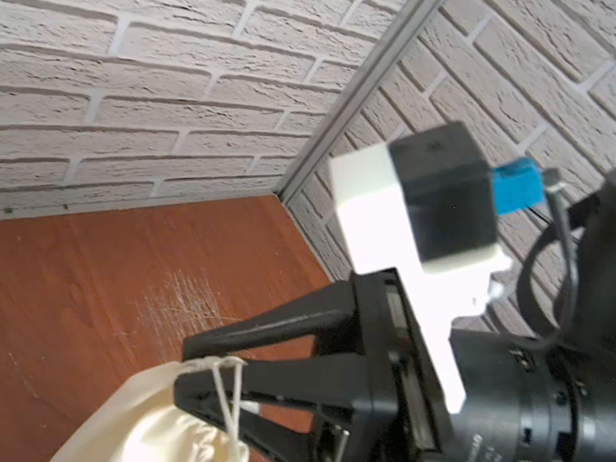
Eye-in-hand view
**Question:** Quick one: depth of the spot at (126,245)? Use centimetres. Digits only.
**Answer:** 62.9

**Question:** What depth does the camera see the spot at (272,14) at? Use centimetres. Digits only.
**Answer:** 58.9

**Question:** Estimate depth: the spot at (253,160). Use centimetres. Digits only.
**Answer:** 80.9

**Question:** Measure the straight-line distance from the spot at (231,274) to the spot at (253,160). Use centimetres. Digits only.
**Answer:** 19.8

**Question:** In terms of distance from the camera, does the spot at (147,186) exceed the spot at (99,314)?
**Answer:** yes

**Question:** Which is more close to camera, the spot at (231,274) or the spot at (386,158)?
**Answer:** spot at (386,158)

**Question:** The spot at (272,14) is how far from the spot at (147,186)? Use centimetres. Digits only.
**Answer:** 29.2

